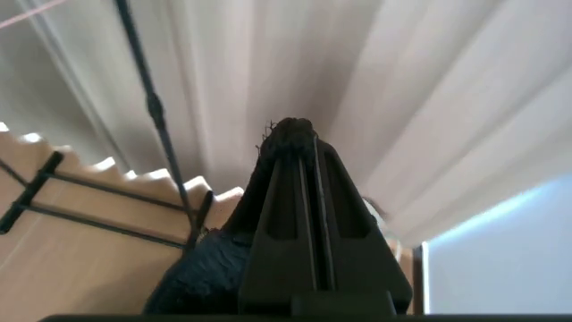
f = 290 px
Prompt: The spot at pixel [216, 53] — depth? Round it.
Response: 73 cm

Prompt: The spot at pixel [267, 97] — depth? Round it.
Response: 81 cm

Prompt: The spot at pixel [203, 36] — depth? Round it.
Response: 66 cm

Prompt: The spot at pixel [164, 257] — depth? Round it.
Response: 122 cm

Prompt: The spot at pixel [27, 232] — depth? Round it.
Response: 120 cm

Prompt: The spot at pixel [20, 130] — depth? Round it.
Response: 137 cm

